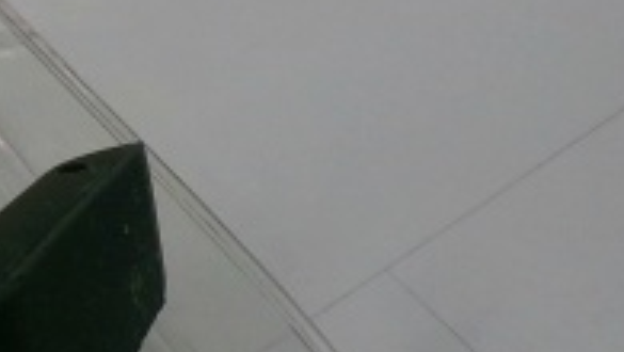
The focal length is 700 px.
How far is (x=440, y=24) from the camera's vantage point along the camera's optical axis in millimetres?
302

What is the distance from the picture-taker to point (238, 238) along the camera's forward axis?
21.6 cm

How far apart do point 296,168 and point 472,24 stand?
117 mm

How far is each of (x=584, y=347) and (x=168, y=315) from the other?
0.119 metres

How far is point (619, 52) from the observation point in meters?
0.291

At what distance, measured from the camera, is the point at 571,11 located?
0.312 m

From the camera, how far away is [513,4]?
315 mm

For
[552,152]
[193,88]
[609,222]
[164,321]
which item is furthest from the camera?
[193,88]

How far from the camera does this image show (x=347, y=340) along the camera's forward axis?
19.1cm

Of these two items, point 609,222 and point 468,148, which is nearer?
point 609,222

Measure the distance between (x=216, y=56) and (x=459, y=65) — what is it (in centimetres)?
9.6

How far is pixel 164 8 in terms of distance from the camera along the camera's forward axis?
307 millimetres

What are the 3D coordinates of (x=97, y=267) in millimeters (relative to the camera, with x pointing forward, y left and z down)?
(85, 25, 11)

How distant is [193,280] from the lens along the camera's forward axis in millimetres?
206

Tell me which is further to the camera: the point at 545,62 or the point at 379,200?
the point at 545,62

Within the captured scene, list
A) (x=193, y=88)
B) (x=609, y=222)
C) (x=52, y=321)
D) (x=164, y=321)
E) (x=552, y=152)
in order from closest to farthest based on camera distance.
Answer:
(x=52, y=321) < (x=164, y=321) < (x=609, y=222) < (x=552, y=152) < (x=193, y=88)

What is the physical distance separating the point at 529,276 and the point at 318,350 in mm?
71

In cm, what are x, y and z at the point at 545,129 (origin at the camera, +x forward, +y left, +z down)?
(25.5, -8.8, -1.8)

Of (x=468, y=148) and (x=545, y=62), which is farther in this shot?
(x=545, y=62)

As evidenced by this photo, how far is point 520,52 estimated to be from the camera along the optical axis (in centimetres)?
28.9

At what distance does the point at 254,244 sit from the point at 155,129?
0.063 meters

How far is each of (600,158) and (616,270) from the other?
52 millimetres

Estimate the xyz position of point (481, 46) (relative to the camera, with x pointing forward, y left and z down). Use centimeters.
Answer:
(29.1, -7.1, -5.4)
